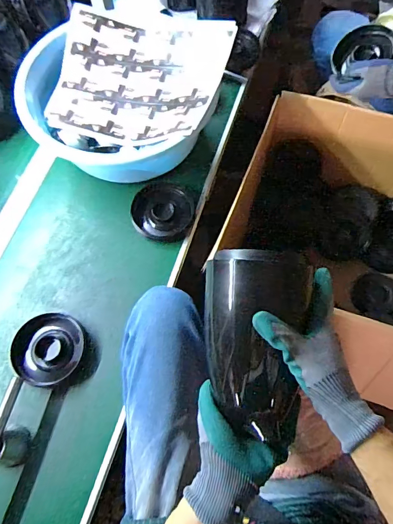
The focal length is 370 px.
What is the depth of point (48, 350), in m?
0.61
